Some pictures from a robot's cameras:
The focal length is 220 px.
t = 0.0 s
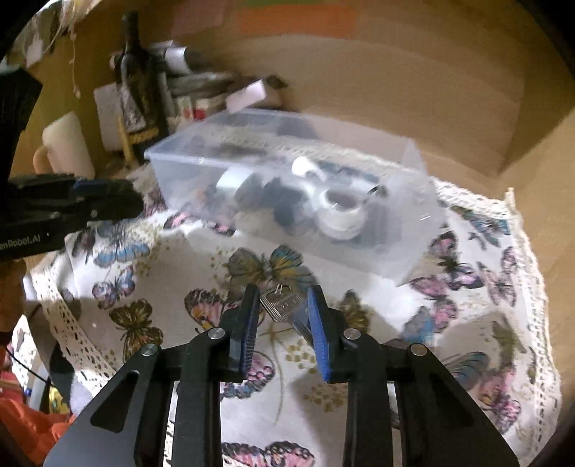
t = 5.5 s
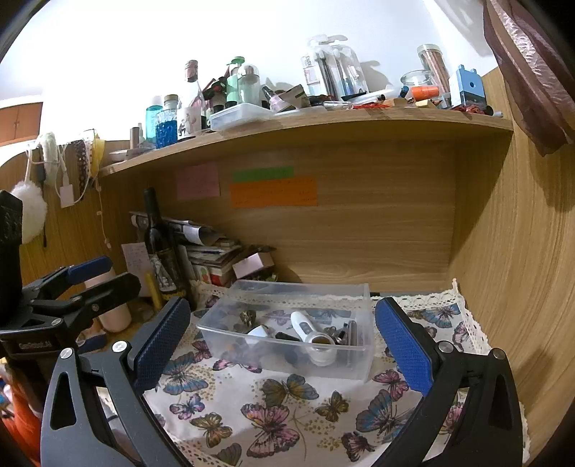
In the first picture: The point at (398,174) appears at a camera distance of 0.271 m.
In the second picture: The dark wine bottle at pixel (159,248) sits 0.402 m from the camera.
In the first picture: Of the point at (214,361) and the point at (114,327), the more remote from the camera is the point at (114,327).
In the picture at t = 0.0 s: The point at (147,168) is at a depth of 0.295 m.
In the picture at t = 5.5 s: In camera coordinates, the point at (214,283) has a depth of 0.485 m.
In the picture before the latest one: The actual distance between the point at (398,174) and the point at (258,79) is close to 0.261 m.
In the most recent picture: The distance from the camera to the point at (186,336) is 0.372 m.
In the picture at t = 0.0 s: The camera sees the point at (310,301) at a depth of 0.112 m.
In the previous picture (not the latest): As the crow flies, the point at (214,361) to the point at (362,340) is 0.055 m.
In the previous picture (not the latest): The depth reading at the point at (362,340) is 0.074 m.
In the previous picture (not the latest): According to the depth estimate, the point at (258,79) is 0.290 m from the camera.
